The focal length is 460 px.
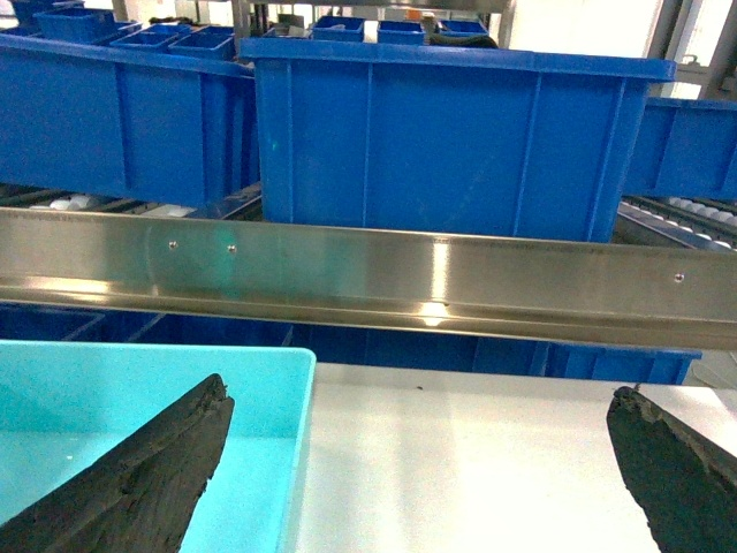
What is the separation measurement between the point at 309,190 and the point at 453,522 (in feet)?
1.026

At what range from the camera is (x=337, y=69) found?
383 millimetres

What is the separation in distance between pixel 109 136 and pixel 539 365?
76.3 cm

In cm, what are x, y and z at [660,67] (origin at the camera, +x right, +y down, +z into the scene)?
(22.6, -17.6, 36.7)

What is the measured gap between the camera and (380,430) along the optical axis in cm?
45.6

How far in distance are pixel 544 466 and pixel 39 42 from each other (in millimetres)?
696

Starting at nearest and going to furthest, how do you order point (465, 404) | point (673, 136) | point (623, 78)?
1. point (623, 78)
2. point (465, 404)
3. point (673, 136)

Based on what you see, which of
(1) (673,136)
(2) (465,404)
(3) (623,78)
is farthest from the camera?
(1) (673,136)

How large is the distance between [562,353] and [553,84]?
0.506 metres

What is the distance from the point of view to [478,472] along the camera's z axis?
41.9 centimetres

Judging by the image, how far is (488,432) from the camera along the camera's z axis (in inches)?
18.13

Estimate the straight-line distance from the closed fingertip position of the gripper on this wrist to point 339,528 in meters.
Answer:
0.315

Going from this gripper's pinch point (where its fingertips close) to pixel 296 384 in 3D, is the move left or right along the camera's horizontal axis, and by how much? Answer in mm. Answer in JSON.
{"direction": "left", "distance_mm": 80}

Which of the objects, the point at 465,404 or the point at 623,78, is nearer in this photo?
the point at 623,78

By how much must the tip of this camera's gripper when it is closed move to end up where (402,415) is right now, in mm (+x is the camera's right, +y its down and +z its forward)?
(16, 110, 374)

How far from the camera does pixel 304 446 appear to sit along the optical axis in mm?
338

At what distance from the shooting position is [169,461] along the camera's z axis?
0.079 metres

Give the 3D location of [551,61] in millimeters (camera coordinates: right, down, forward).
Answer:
(138, -180, 366)

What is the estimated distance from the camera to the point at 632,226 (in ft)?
1.874

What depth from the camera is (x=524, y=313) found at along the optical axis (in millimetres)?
438

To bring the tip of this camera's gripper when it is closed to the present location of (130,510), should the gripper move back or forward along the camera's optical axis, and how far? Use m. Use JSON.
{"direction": "back", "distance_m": 0.031}

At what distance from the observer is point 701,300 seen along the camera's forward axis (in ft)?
1.392

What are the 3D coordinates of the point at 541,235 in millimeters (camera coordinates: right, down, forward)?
(156, -49, 437)

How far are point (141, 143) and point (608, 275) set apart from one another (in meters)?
0.543

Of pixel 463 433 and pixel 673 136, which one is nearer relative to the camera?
pixel 463 433

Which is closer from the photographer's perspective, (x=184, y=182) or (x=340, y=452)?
(x=340, y=452)

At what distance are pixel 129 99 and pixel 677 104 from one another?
0.838m
